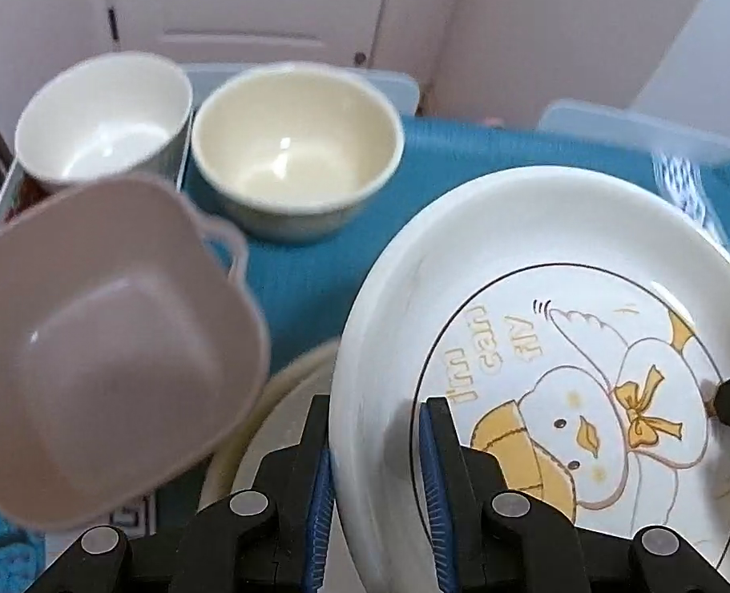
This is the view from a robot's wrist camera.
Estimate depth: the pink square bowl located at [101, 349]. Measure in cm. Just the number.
25.8
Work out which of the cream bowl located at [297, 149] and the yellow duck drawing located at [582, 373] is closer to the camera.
yellow duck drawing
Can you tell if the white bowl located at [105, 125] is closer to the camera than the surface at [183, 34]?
Yes
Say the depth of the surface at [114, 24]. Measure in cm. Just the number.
100.3
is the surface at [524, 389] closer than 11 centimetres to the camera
No
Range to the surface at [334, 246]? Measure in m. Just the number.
0.328
